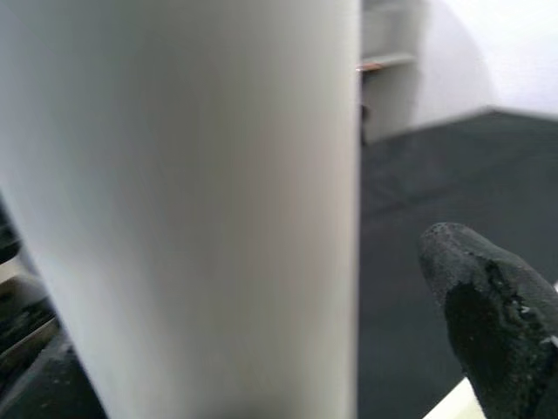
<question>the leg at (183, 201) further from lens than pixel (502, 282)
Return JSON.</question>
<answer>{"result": false}</answer>
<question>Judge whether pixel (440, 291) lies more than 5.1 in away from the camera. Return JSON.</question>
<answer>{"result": false}</answer>
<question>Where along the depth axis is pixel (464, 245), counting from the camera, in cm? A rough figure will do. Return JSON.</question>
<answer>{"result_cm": 8}</answer>
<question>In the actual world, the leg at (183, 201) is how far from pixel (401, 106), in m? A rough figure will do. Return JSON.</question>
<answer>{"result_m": 0.89}</answer>
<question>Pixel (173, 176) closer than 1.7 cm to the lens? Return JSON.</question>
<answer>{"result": false}</answer>
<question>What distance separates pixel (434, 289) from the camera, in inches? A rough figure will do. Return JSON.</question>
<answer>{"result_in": 3}</answer>
